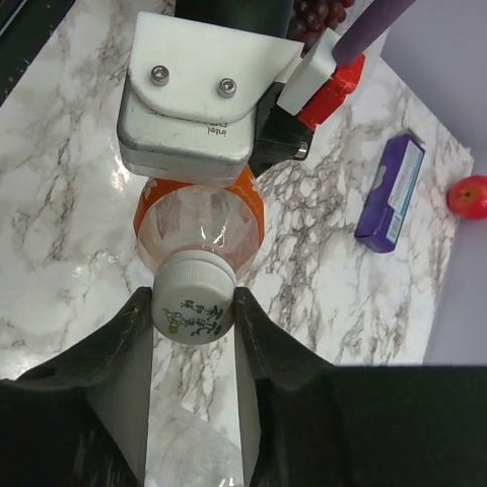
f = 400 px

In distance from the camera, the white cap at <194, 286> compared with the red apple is closer.
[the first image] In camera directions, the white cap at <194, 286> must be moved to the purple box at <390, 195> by 269 millimetres to the right, 88 millimetres up and 453 millimetres forward.
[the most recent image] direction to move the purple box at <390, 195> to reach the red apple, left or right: right
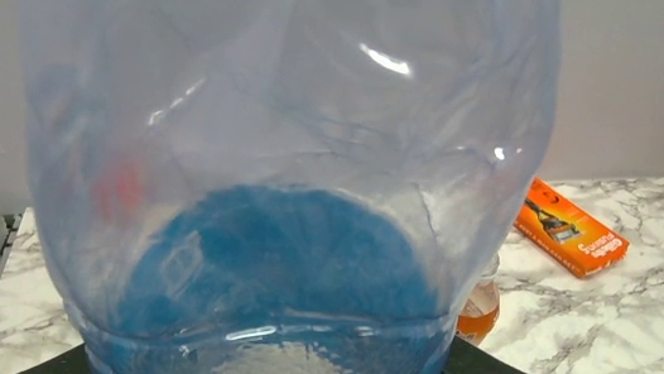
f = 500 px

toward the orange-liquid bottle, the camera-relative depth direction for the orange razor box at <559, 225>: closer
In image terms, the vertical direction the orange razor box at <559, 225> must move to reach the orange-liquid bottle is down.
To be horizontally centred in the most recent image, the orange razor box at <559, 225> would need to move left.
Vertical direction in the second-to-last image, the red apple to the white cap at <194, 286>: down.
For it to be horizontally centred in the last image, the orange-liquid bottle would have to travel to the left.
